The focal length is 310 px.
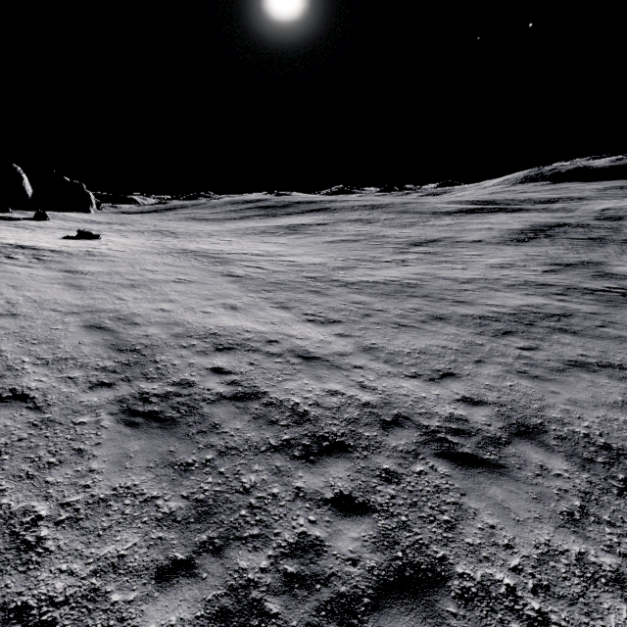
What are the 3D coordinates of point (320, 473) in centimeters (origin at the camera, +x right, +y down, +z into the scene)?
(12, 259, 507)

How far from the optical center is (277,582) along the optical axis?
12.1ft

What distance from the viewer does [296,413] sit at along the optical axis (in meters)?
6.25

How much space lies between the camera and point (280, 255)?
23.1 m

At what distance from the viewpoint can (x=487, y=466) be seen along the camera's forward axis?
18.0 feet

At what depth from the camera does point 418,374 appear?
8.12 m

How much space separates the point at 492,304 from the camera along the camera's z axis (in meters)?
13.3

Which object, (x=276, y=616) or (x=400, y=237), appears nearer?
(x=276, y=616)

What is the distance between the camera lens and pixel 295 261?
68.9 ft

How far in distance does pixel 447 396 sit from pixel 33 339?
9983 mm

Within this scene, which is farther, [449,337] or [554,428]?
[449,337]

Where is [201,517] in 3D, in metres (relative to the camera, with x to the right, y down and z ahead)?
(-1.52, 2.77, 4.25)

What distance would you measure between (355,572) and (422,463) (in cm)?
221

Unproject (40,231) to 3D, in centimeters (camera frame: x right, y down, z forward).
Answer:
(-2363, -709, 2716)

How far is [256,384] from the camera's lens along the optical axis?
705cm

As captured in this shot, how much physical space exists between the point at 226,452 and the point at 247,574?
185cm

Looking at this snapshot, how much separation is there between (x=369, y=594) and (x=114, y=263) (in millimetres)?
17423

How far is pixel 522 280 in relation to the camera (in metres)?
16.5

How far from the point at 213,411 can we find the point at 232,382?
40.8 inches

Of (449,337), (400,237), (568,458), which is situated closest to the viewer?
(568,458)

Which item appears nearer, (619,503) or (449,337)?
(619,503)

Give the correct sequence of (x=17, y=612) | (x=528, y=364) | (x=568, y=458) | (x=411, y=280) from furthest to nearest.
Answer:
(x=411, y=280)
(x=528, y=364)
(x=568, y=458)
(x=17, y=612)

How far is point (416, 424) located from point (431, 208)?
195 ft
